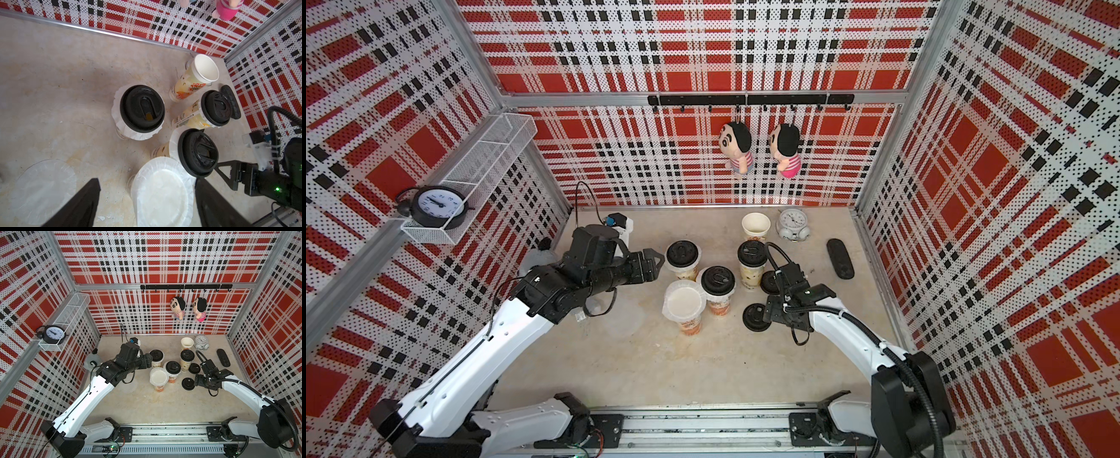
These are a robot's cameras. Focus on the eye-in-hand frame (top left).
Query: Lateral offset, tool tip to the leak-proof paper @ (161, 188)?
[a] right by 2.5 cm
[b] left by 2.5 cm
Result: [a]
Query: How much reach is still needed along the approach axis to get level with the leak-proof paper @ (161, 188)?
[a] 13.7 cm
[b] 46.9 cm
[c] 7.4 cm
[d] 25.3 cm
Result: [c]
